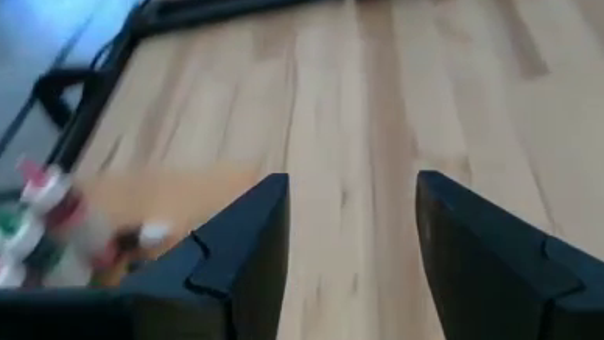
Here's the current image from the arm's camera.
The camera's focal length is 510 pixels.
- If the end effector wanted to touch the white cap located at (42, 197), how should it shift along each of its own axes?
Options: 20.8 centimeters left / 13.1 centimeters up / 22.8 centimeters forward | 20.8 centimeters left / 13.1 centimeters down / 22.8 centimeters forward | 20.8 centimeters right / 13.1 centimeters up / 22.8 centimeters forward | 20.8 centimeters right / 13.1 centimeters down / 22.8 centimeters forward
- 20.8 centimeters left / 13.1 centimeters down / 22.8 centimeters forward
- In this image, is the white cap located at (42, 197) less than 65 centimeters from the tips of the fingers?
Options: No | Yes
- Yes
